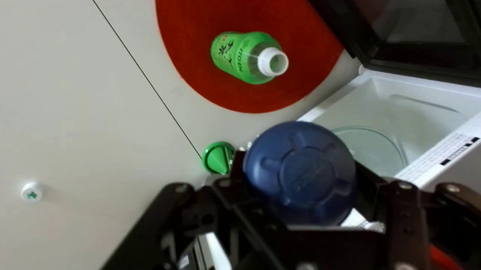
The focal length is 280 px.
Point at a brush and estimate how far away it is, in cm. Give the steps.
Position in the image: (300, 170)
Edges: (267, 129), (344, 219)
Size in pixels = √((344 − 267)² + (219 − 129)²) = 118 px
Real size ≈ 5.6 cm
Distance = focal length × real size ÷ size in pixels = 280 × 5.6 ÷ 118 = 13.3 cm
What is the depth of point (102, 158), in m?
0.478
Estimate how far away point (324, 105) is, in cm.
53.5
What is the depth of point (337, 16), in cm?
47.0
